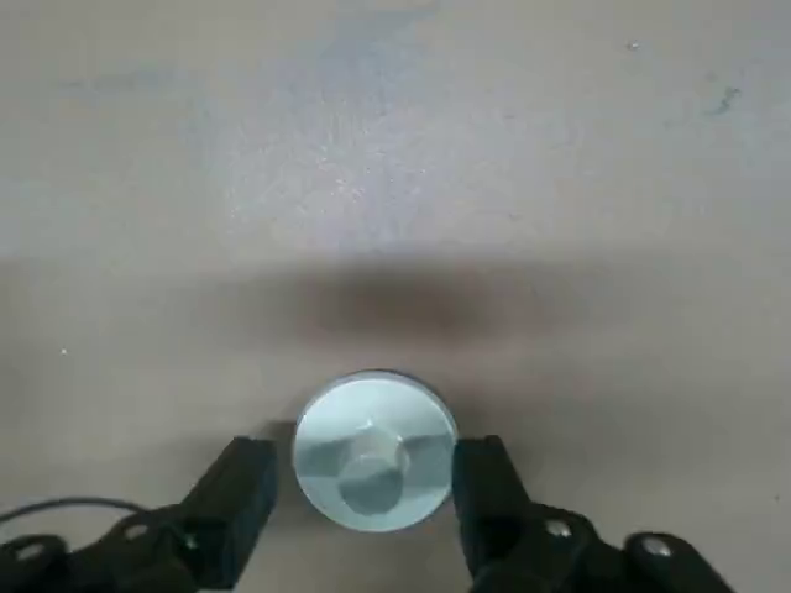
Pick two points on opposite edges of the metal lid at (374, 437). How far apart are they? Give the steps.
True size ≈ 5.9 cm
Endpoints: (364, 530), (383, 370)
Size in the image = √((383 − 364)² + (530 − 370)²) = 161 px
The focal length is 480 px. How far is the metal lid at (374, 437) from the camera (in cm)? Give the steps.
Distance = focal length × true size ÷ size in the image = 480 × 5.9 ÷ 161 = 17.6 cm
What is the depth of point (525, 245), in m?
0.17
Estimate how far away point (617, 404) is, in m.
0.18
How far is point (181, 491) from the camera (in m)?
0.18
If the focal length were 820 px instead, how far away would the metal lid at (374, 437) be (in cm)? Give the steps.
Distance = focal length × true size ÷ size in the image = 820 × 5.9 ÷ 161 = 30.0 cm
